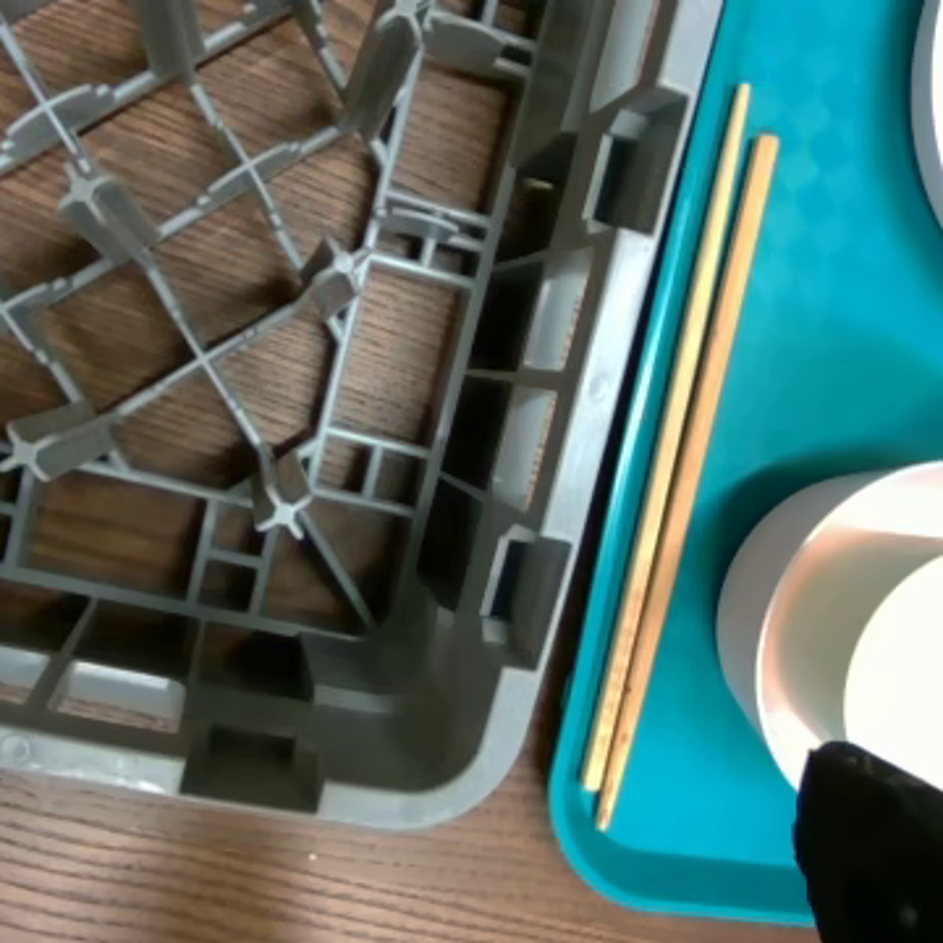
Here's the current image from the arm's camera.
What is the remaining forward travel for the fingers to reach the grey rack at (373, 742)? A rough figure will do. 82 millimeters
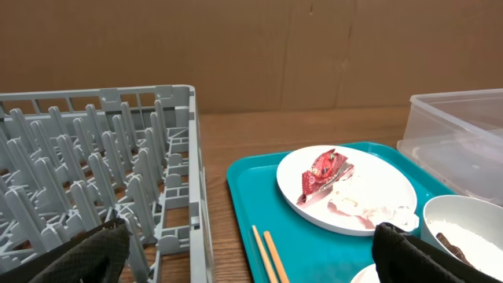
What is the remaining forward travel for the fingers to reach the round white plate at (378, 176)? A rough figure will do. 253 millimeters
